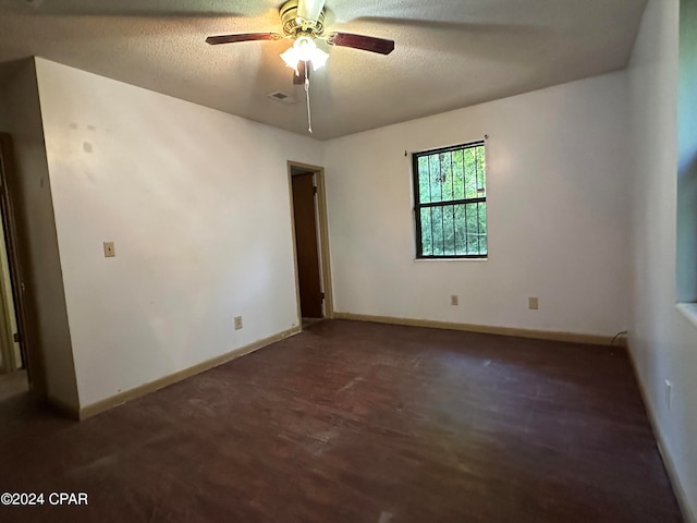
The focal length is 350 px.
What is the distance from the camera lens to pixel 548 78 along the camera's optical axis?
3074mm

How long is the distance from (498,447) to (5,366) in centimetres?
446

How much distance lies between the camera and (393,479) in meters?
1.66

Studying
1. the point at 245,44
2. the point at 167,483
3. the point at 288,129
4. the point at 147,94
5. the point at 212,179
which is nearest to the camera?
the point at 167,483

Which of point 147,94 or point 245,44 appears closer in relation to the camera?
point 245,44

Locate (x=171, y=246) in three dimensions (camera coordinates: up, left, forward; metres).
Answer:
(0.13, 1.53, 3.01)

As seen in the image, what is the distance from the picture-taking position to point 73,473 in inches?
72.7

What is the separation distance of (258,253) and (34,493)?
2.50 m

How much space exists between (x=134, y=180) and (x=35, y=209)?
657mm

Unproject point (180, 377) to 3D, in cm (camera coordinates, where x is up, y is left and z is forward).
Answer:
(-101, 146, 303)

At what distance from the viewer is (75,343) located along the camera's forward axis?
2408mm

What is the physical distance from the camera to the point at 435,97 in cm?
334

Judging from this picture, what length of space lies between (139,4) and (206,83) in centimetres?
96

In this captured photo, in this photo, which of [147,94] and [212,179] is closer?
[147,94]

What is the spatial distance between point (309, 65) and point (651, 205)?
91.9 inches

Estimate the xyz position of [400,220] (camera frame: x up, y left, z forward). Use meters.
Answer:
(0.50, -0.63, 4.27)

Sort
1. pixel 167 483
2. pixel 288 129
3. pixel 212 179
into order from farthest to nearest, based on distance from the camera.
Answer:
1. pixel 288 129
2. pixel 212 179
3. pixel 167 483

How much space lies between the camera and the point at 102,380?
8.32 feet

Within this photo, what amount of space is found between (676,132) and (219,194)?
3.27m

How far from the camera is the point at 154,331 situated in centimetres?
287

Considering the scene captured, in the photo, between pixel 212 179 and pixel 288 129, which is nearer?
pixel 212 179

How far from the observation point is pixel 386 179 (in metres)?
4.32

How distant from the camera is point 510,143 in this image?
3516 millimetres
